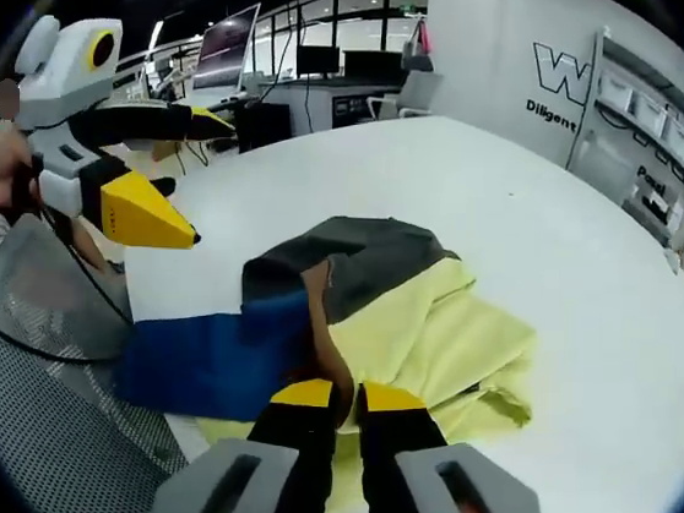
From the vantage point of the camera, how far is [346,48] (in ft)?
10.517

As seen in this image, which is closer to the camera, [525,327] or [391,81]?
[525,327]

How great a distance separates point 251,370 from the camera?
16.4 centimetres

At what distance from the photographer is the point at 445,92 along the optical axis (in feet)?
7.072

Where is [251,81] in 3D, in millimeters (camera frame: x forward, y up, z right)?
(2543, 2186, -1115)

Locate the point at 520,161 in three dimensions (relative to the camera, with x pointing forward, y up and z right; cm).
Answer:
(60.7, 29.1, 53.5)

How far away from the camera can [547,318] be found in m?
0.208

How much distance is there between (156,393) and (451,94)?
9.722ft

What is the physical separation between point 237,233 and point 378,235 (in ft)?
0.556

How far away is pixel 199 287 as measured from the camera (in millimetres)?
236

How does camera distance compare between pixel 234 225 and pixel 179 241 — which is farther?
pixel 234 225

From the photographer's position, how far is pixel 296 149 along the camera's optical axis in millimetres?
522

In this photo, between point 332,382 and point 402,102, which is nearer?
point 332,382

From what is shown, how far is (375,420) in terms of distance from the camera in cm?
7.2

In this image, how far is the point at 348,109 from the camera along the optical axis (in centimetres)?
200.2

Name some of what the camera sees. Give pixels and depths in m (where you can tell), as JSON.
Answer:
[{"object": "grey mesh chair", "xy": [34, 372]}, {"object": "white table", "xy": [427, 176], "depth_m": 0.433}]

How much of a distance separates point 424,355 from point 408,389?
2.7 centimetres

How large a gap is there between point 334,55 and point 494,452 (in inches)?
130.40
